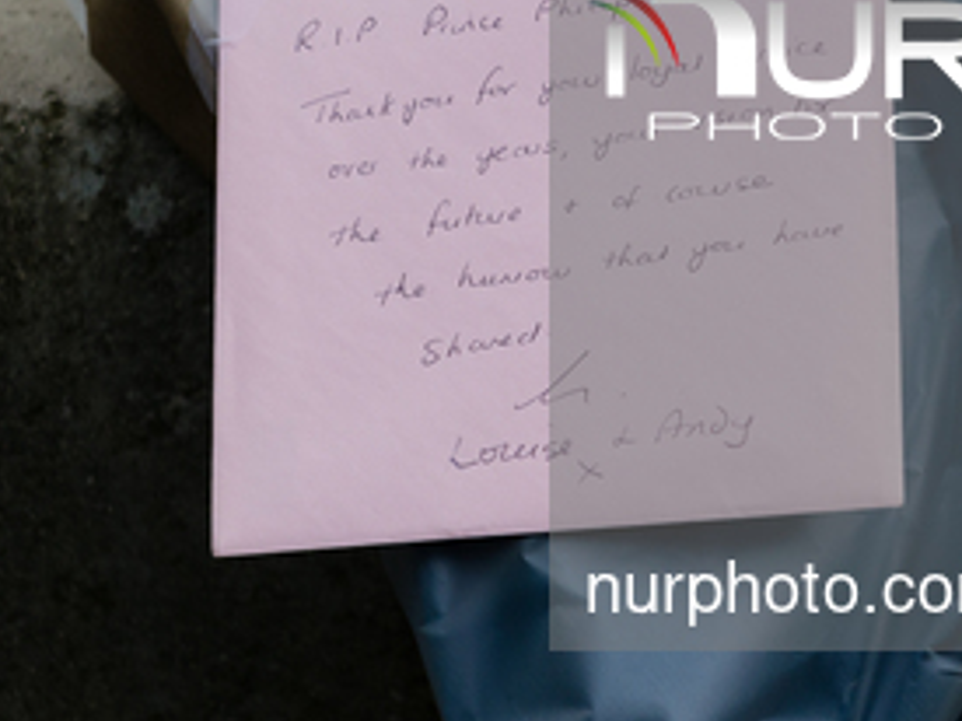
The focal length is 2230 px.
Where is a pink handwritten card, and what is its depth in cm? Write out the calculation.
Pixel: (550, 239)
Endpoints: (215, 330), (893, 148)
Span in the image = sqrt((893 - 215)^2 + (330 - 148)^2) = 702 px
Actual span: about 16.4 cm
Distance = focal length * actual span / span in the image = 2230 * 16.4 / 702 = 52.1 cm
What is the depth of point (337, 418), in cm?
52.3
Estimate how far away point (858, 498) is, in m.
0.51
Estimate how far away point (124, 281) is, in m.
0.66
